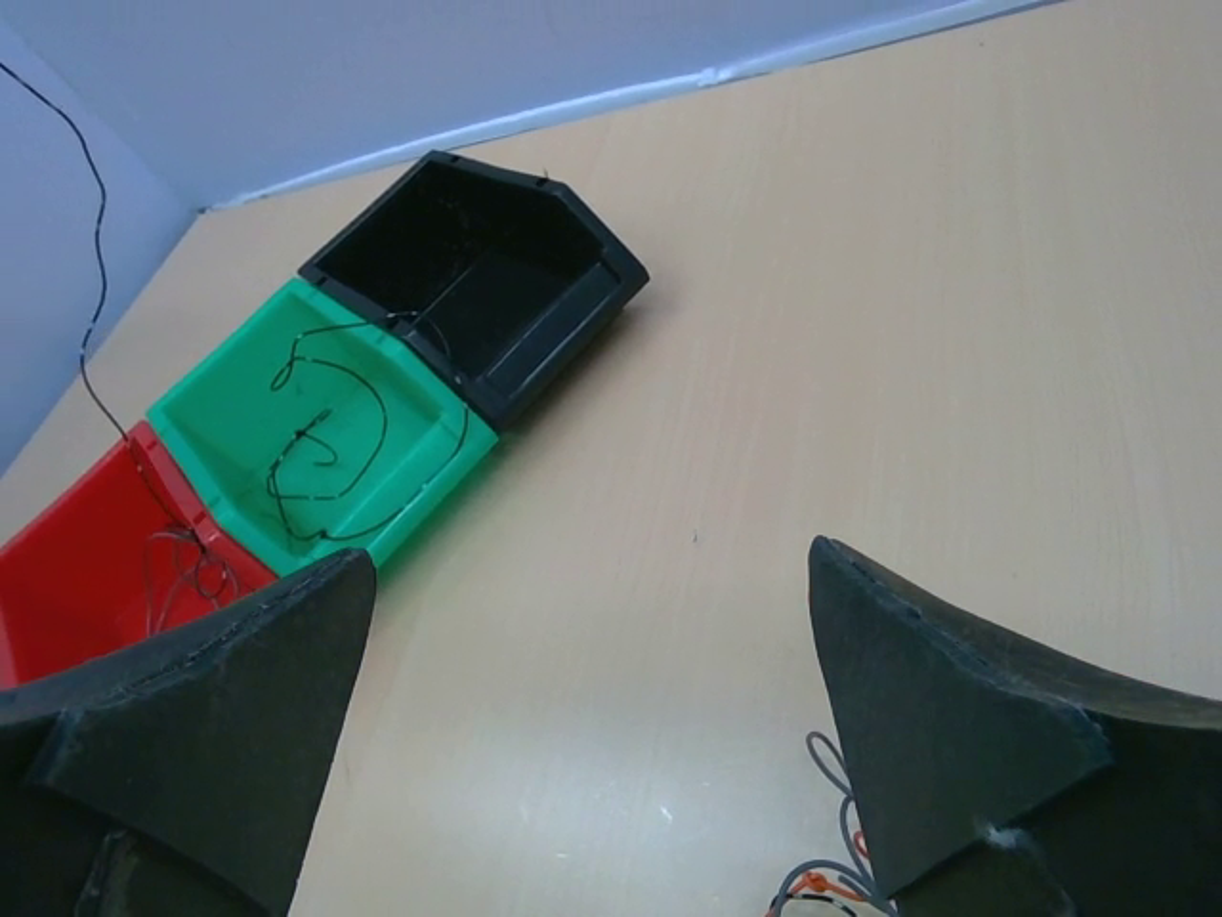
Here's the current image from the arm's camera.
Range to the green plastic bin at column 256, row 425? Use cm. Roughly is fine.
46

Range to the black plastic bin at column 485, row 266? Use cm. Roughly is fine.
51

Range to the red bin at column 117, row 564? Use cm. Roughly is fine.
43

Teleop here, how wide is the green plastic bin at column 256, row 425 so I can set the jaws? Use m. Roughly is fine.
0.12

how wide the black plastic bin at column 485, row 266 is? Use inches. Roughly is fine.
5

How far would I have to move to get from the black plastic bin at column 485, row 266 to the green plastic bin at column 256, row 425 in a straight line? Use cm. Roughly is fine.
18

